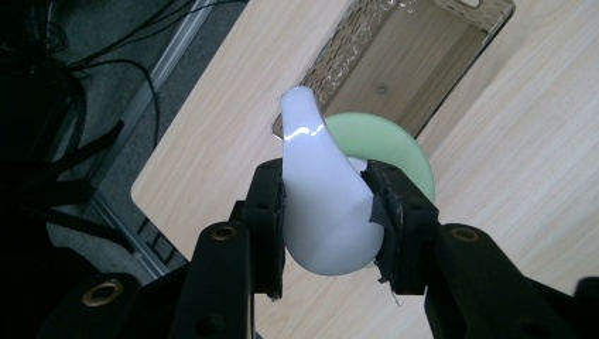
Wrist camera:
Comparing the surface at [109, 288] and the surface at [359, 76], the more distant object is the surface at [359, 76].
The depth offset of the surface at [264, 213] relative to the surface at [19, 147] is -127.9cm.
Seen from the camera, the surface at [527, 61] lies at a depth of 37.4cm.
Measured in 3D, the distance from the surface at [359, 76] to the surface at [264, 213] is 39.4cm.
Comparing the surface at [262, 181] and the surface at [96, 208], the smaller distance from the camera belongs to the surface at [262, 181].
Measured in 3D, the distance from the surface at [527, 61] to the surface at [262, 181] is 42.7cm.
